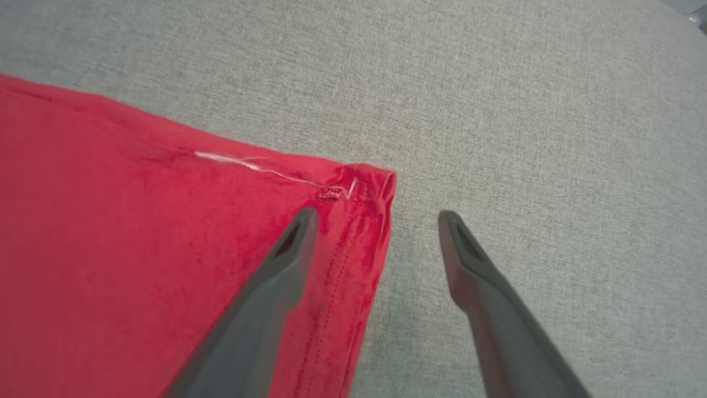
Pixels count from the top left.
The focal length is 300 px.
Query: Can you tell how far point (193, 59) is from the camera in centimetres?
Result: 14.6
Query: Can you tell how far point (671, 286) is from the camera in centimetres?
Result: 16.7
Query: Can you tell how far point (517, 268) is from the camera in centimetres?
Result: 15.2
Query: Can you tell how far point (255, 228) is from the camera in centimetres?
Result: 13.4
Query: Can you tell how far point (292, 47) is from the camera in centimetres?
Result: 15.4
Query: Can you tell how far point (214, 50) is from the camera in centimetres?
Result: 14.8
